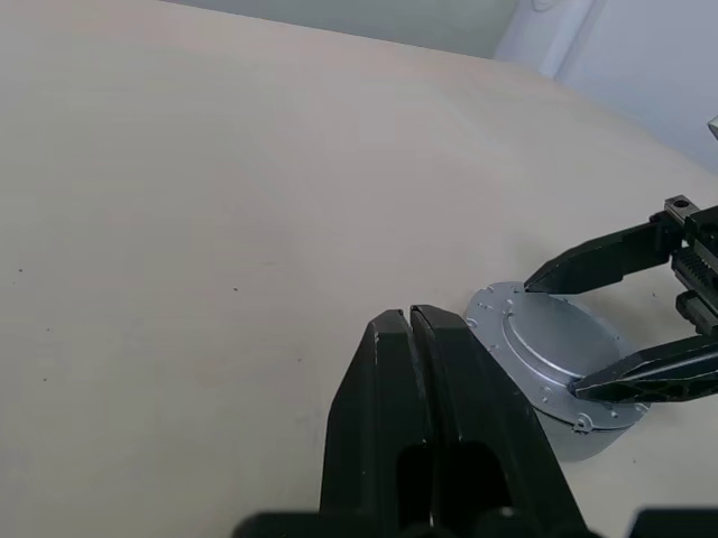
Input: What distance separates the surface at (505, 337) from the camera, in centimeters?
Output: 20.6
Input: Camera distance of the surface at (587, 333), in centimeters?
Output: 21.8
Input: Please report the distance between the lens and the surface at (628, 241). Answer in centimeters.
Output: 22.4
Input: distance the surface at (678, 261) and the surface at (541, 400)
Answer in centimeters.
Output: 10.7
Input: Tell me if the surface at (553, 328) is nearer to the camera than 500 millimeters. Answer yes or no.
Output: yes
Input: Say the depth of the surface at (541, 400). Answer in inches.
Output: 7.2
